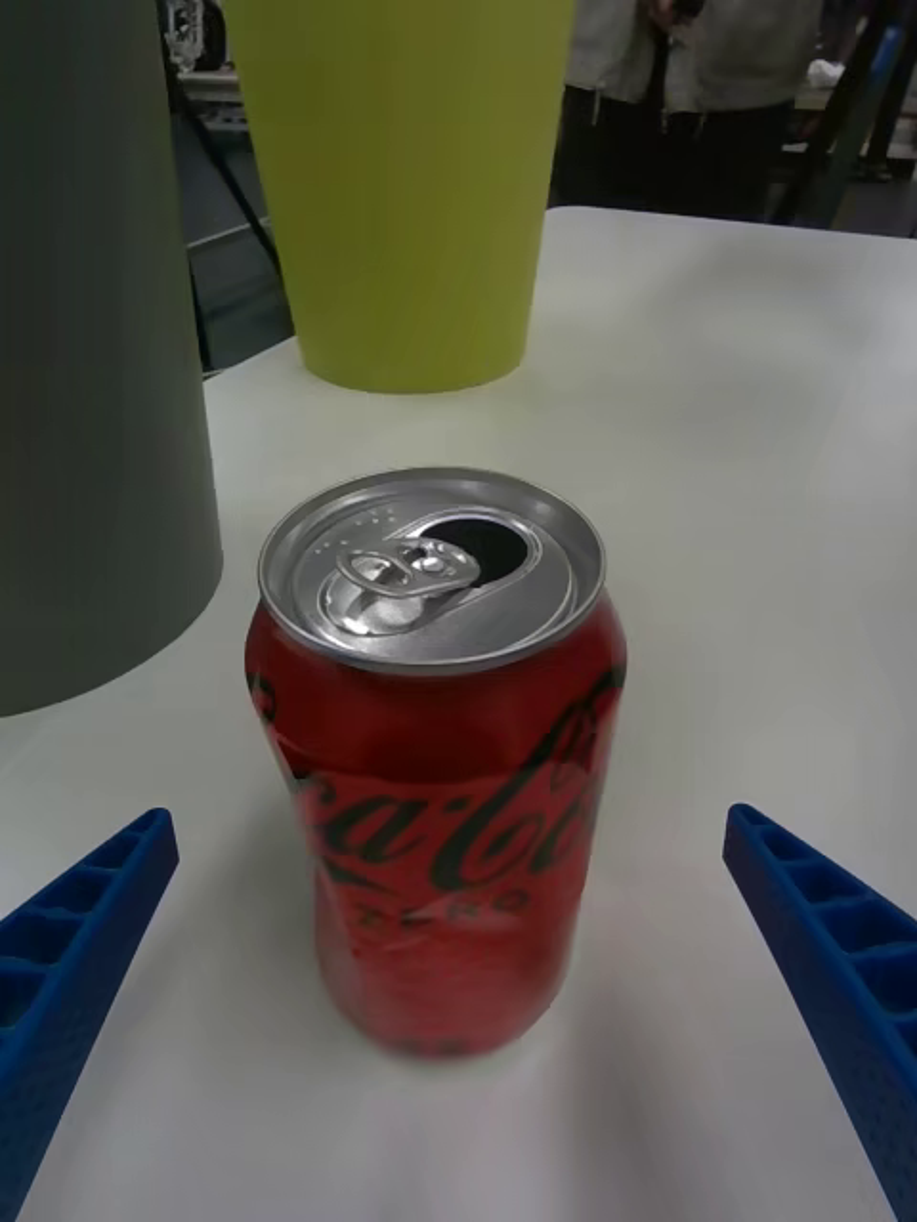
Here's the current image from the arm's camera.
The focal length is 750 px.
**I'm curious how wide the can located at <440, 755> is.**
5.4 cm

